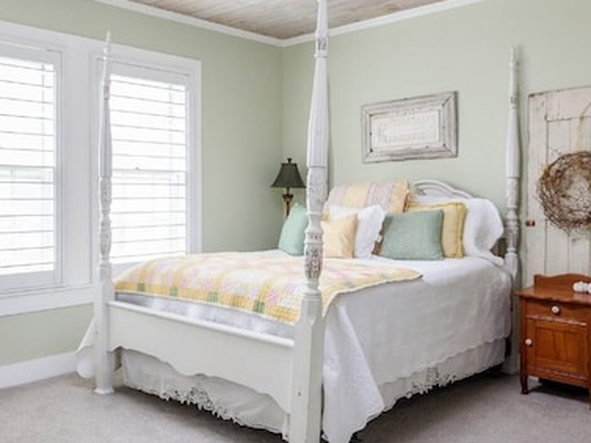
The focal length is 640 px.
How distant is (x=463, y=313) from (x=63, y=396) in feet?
7.62

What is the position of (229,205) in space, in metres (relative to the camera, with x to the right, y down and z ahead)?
(-0.54, -0.13, 5.14)

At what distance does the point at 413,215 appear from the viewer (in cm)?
419

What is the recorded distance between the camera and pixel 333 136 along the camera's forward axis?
523 cm

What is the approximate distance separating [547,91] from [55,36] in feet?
10.3

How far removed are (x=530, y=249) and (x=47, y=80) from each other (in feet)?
10.7

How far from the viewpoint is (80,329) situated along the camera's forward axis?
414 centimetres

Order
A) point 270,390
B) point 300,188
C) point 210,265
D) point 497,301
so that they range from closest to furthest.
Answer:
point 270,390 < point 210,265 < point 497,301 < point 300,188

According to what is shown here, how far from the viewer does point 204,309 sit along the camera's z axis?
3.18 metres

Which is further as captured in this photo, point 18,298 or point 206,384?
point 18,298

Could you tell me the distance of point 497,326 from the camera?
13.4ft

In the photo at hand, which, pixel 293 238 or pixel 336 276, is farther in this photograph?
pixel 293 238

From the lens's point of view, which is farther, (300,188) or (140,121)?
(300,188)

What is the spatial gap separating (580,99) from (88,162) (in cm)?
310

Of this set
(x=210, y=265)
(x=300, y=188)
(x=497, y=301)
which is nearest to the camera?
(x=210, y=265)

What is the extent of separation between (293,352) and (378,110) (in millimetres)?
2703

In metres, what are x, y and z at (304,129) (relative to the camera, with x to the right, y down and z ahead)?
(0.07, -0.79, 5.43)

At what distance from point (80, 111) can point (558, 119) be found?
303 centimetres

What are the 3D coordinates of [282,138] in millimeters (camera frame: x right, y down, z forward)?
(-117, -729, 5571)

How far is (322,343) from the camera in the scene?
8.70ft

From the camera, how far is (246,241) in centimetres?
532

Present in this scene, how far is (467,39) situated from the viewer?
4.48 meters

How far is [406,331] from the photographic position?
10.5 ft
